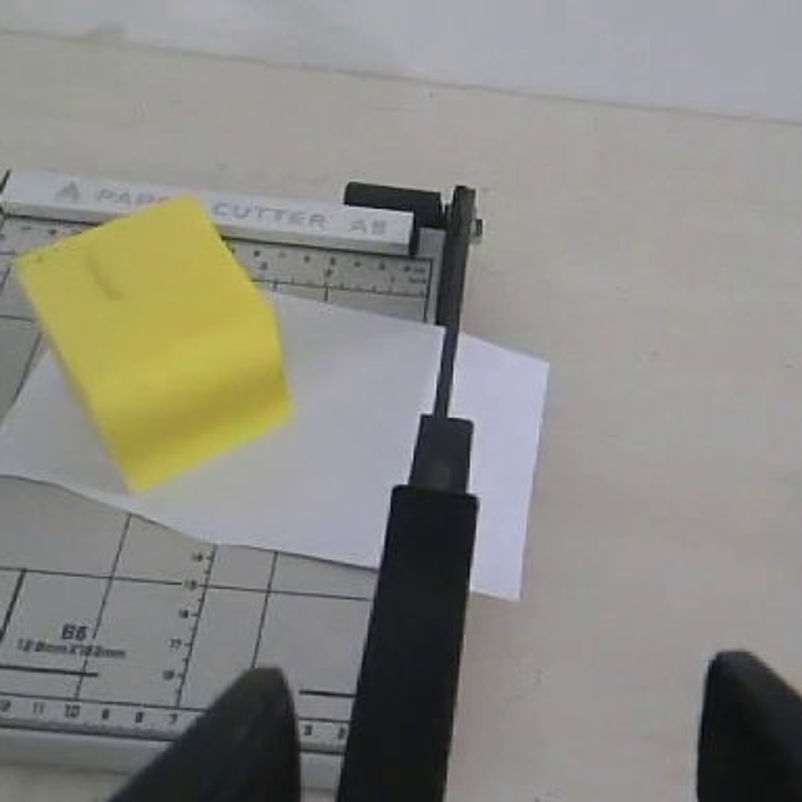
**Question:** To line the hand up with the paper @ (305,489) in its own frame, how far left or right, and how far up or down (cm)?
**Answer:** 6.4 cm left / 6.0 cm down

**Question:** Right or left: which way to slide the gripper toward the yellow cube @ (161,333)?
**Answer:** Left

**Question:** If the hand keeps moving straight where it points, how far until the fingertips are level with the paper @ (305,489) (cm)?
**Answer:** 22.6 cm

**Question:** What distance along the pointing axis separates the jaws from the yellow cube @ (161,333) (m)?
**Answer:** 0.206 m

